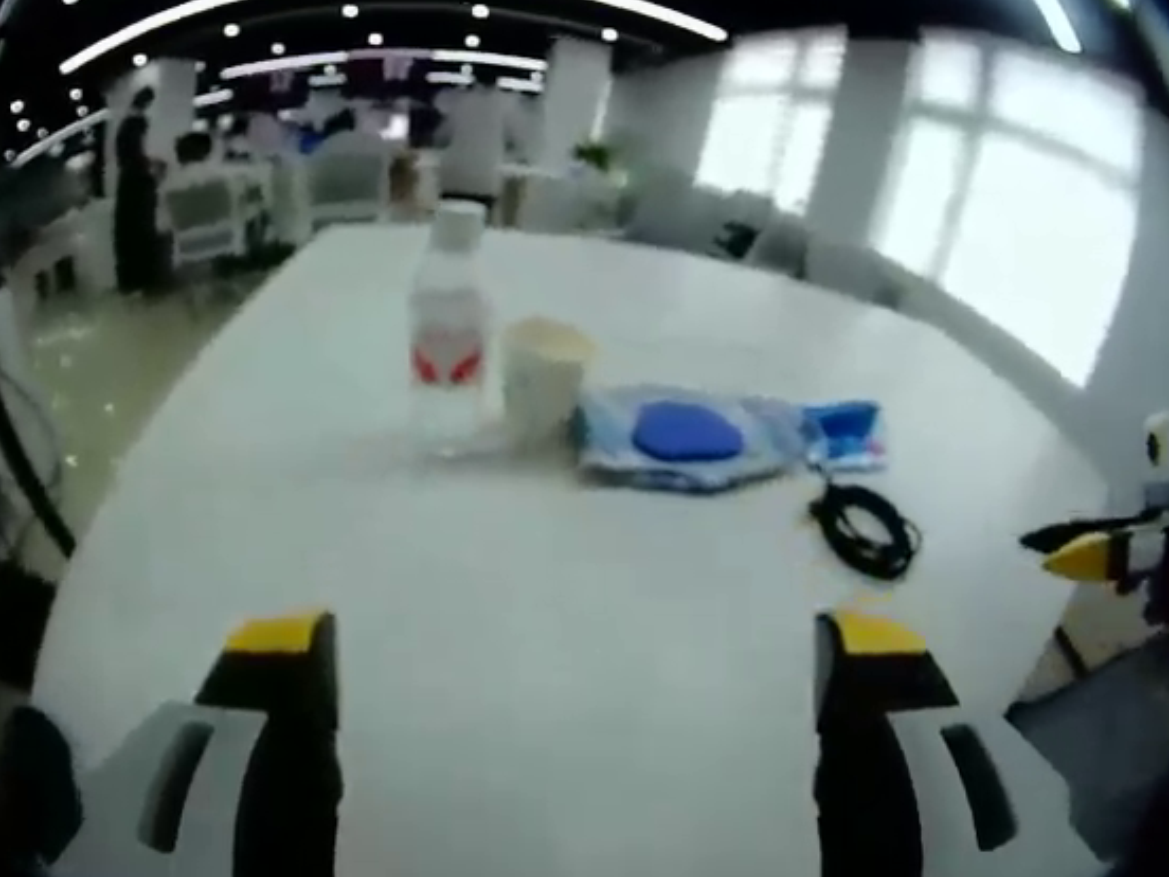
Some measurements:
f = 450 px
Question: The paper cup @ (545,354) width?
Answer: 6 centimetres

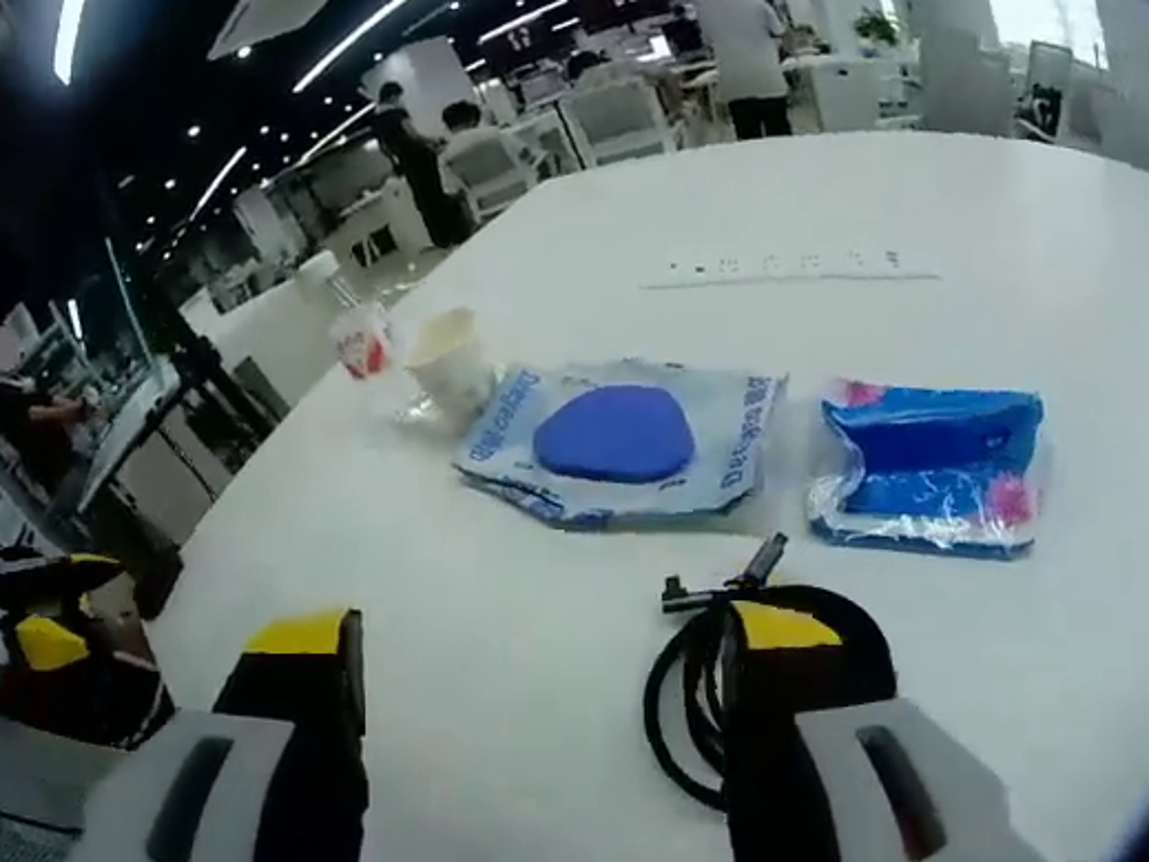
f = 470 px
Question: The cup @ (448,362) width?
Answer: 5 centimetres

